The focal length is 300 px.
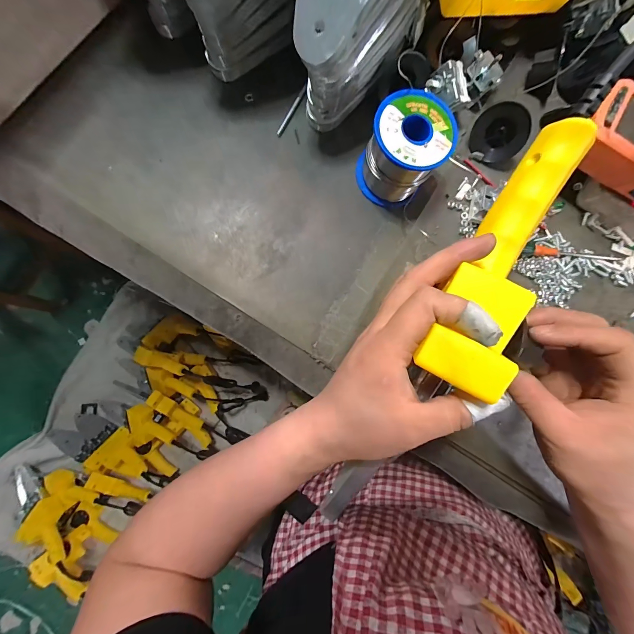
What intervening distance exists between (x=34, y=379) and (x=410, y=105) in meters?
1.253

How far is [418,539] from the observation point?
245 millimetres

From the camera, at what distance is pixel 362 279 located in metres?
0.273

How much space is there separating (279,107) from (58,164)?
202 millimetres

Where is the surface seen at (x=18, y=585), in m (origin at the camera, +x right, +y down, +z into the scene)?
(-0.923, 0.828, 0.916)

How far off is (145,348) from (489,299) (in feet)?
2.827

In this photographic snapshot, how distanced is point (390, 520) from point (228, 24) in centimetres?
43.1

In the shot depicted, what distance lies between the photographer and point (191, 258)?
0.265 m

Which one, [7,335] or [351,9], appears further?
[7,335]

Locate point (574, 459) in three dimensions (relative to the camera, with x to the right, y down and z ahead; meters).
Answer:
(0.156, 0.086, 0.180)

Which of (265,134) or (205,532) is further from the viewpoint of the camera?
(265,134)

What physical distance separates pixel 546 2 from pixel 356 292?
312 mm

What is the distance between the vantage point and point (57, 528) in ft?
2.643

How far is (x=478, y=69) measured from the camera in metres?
0.282

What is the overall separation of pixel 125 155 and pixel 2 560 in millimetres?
1284

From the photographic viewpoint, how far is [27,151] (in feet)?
0.841

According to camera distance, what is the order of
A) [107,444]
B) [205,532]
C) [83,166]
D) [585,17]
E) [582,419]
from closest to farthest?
1. [582,419]
2. [205,532]
3. [83,166]
4. [585,17]
5. [107,444]

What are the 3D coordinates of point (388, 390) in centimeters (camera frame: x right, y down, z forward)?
(3.7, 3.8, 15.6)

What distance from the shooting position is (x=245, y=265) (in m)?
0.267

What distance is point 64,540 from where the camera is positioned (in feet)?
2.568

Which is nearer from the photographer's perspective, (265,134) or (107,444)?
(265,134)

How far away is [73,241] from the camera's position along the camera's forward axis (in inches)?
10.71

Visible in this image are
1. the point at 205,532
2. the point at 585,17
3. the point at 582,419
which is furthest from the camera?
the point at 585,17
